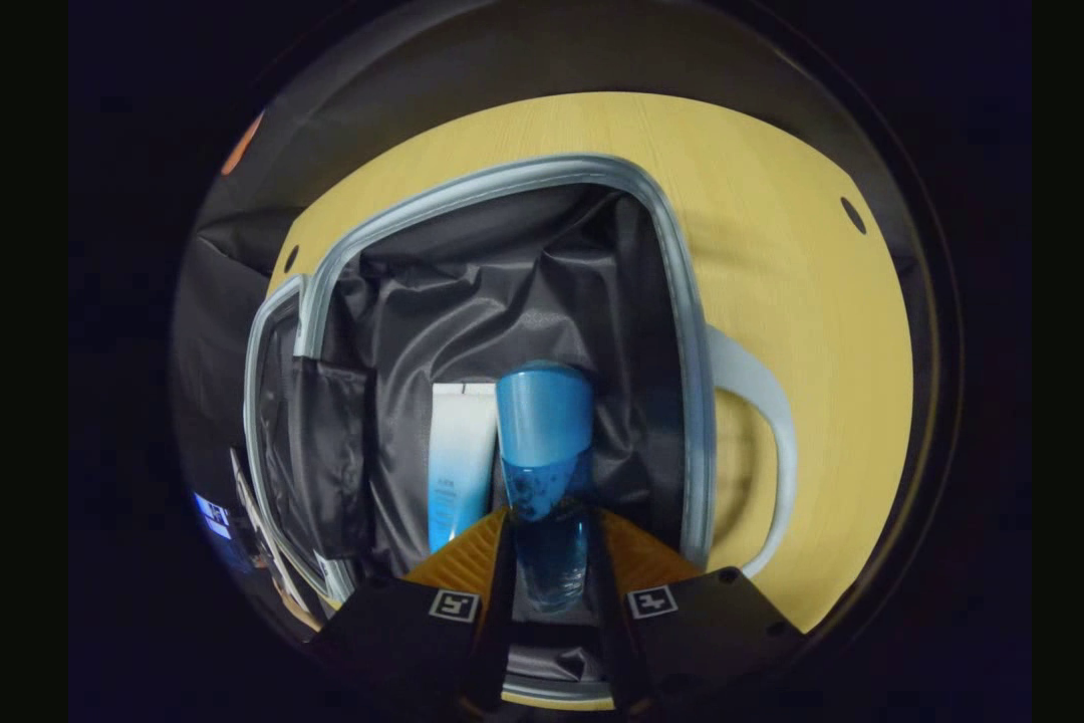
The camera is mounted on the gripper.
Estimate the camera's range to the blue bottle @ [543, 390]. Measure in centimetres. approximately 12.2 centimetres
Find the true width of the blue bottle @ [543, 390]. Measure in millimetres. approximately 34 millimetres
